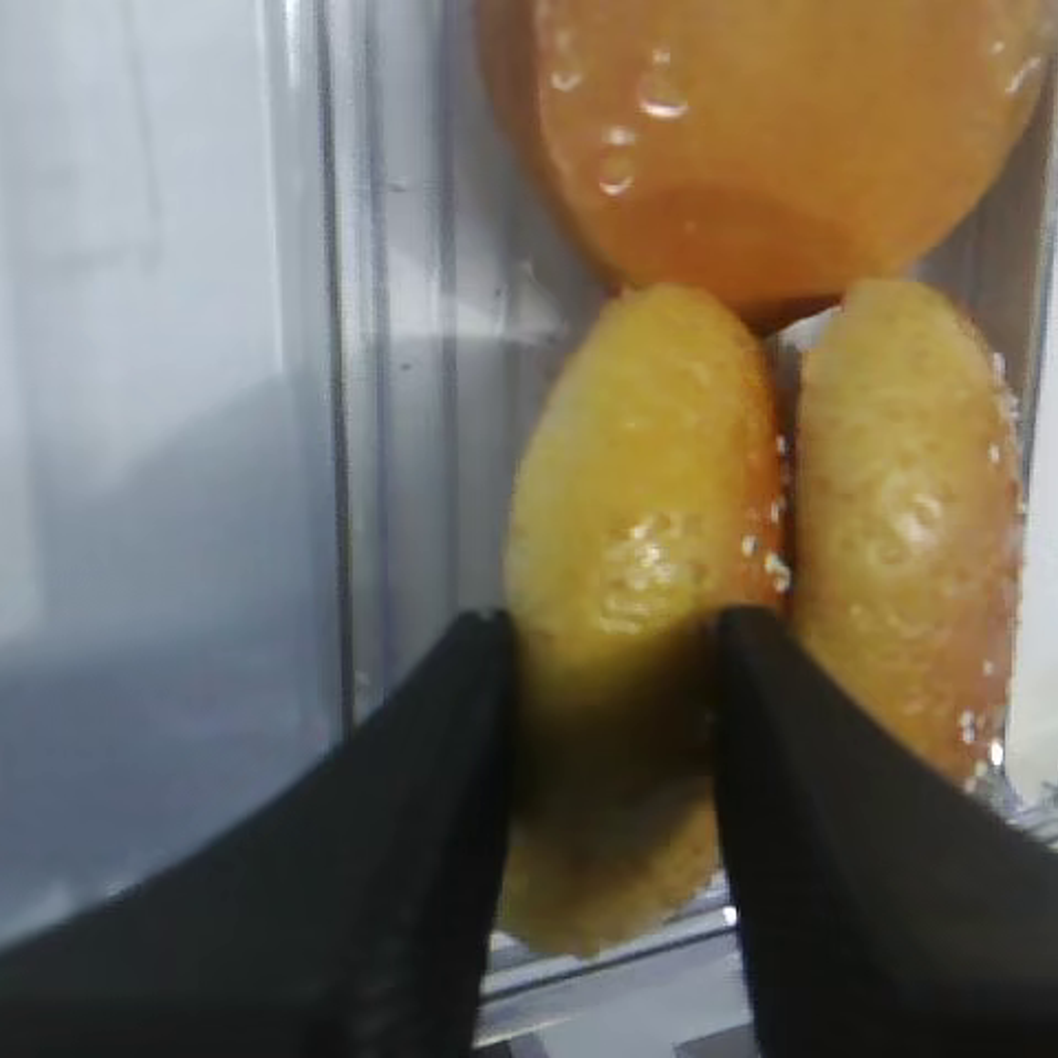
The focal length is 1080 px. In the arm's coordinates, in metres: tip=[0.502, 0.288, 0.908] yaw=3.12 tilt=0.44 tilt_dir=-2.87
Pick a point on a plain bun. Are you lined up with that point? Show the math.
Plain bun: at (765, 133)
Where the gripper would land: (612, 727)
Gap right in the picture ≈ 0.046 m
Gap up in the picture ≈ 0.067 m
Picture right, in the arm's axes = (cos(yaw), sin(yaw)) = (cos(3.12), sin(3.12)) = (-1.000, 0.022)
Picture up, in the arm's axes = (-sin(yaw), cos(yaw)) = (-0.022, -1.000)
Move = gap right · picture right + gap up · picture up = 0.046 · (-1.000, 0.022) + 0.067 · (-0.022, -1.000) = (-0.047, -0.066) m
Target = tip + move = (0.502, 0.288) + (-0.047, -0.066) = (0.455, 0.222) m
Distance to move = √((-0.047)² + (-0.066)²) = 0.081 m
Lined up (within 0.02 m)? 0.081 ≥ 0.02, so no
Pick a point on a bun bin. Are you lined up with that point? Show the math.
Bun bin: at (347, 441)
Where the gripper would land: (612, 727)
Gap right in the picture ≈ -0.013 m
Gap up in the picture ≈ 0.020 m
Picture right, in the arm's axes = (cos(yaw), sin(yaw)) = (cos(3.12), sin(3.12)) = (-1.000, 0.022)
Picture up, in the arm's axes = (-sin(yaw), cos(yaw)) = (-0.022, -1.000)
Move = gap right · picture right + gap up · picture up = -0.013 · (-1.000, 0.022) + 0.020 · (-0.022, -1.000) = (0.013, -0.020) m
Target = tip + move = (0.502, 0.288) + (0.013, -0.020) = (0.515, 0.268) m
Distance to move = √(0.013² + (-0.020)²) = 0.024 m
Lined up (within 0.02 m)? 0.024 ≥ 0.02, so no
